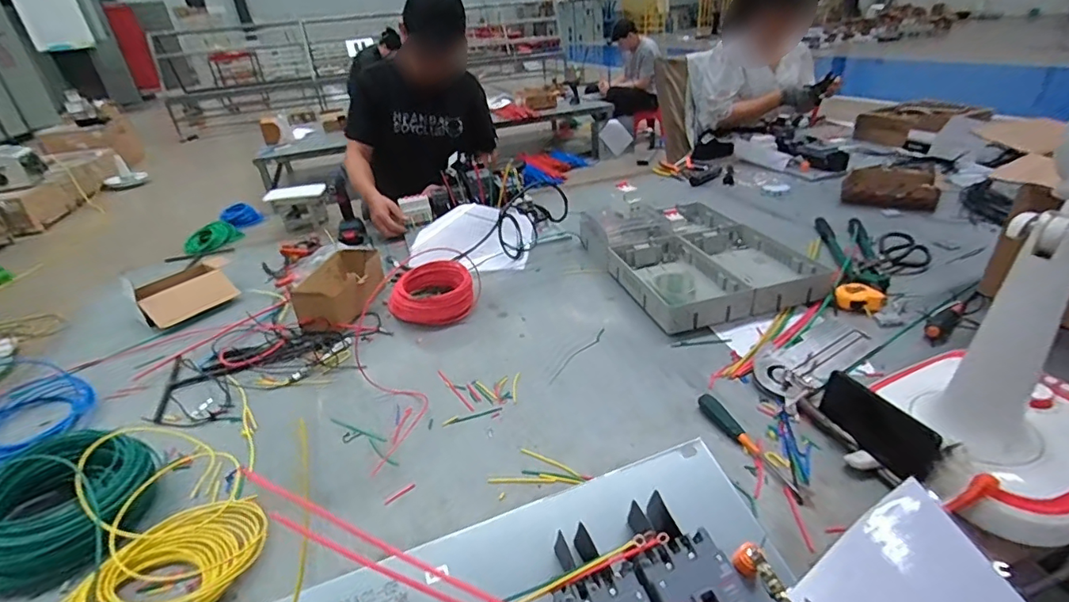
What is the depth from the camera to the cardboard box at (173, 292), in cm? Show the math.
Edges: (136, 306), (221, 269)
Actual size across the view ≈ 22.5 cm
Size in pixels = √((221 − 136)² + (306 − 269)²) = 93 px
Focal length ≈ 500 px
Distance = focal length × actual size / size in pixels = 500 × 22.5 / 93 = 121.0 cm
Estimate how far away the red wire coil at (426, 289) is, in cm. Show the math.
Edges: (388, 300), (475, 299)
Actual size across the view ≈ 18.9 cm
Size in pixels = √((475 − 388)² + (300 − 299)²) = 87 px
Distance = focal length × actual size / size in pixels = 500 × 18.9 / 87 = 108.6 cm
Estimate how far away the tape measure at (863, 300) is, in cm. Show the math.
Edges: (833, 292), (886, 300)
Actual size across the view ≈ 10.2 cm
Size in pixels = √((886 − 833)² + (300 − 292)²) = 54 px
Distance = focal length × actual size / size in pixels = 500 × 10.2 / 54 = 94.4 cm
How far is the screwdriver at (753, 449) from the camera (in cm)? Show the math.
Edges: (699, 396), (800, 497)
Actual size across the view ≈ 19.5 cm
Size in pixels = √((800 − 699)² + (497 − 396)²) = 143 px
Distance = focal length × actual size / size in pixels = 500 × 19.5 / 143 = 68.2 cm
